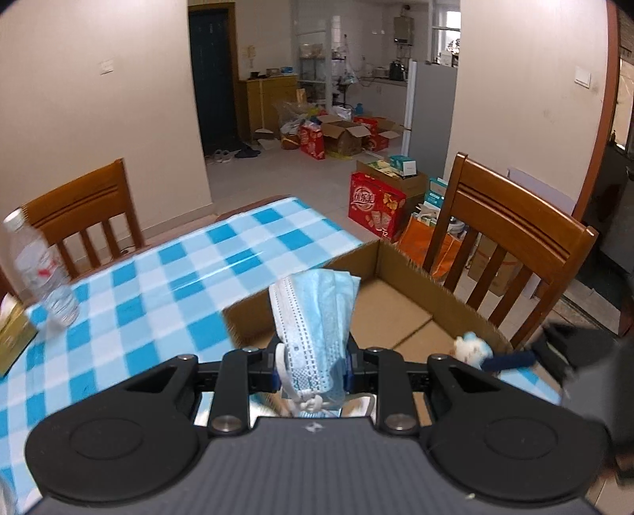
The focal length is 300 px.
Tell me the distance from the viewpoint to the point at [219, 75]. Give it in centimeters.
304.3 cm
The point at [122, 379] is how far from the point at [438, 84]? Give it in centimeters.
215.9 cm
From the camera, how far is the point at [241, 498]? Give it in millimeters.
37 mm
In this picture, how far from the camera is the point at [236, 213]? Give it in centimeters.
63.6 cm
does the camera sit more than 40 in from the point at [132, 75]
Yes
